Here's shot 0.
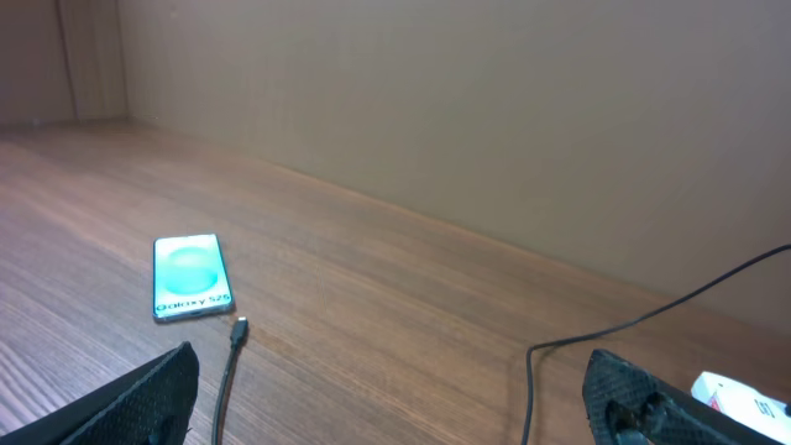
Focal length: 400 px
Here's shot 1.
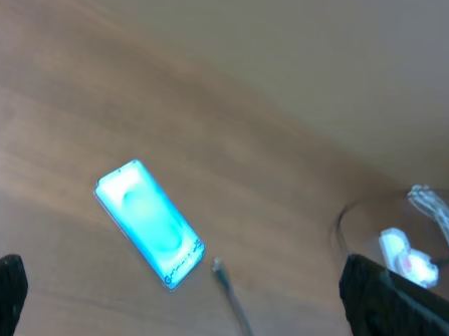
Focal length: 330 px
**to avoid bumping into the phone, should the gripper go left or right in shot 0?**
right

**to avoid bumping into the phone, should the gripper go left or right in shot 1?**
right

